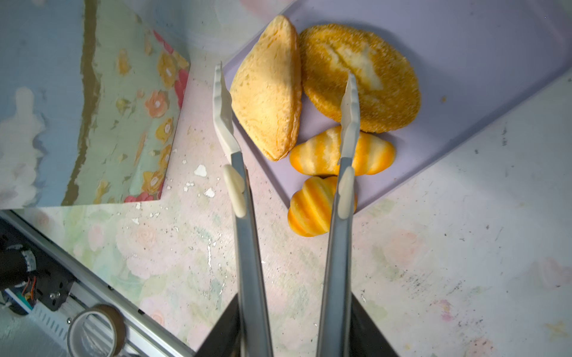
Question: In the camera image, which way does the gripper travel when it goes straight from the round seeded loaf at 380,92 over to the triangular slice at 269,99: right or left?
Answer: left

Question: If a zoomed-in crop is centered on the round seeded loaf at 380,92 and I want it on the triangular slice at 269,99 instead, which way do I slide the crop, right or left?
Answer: left

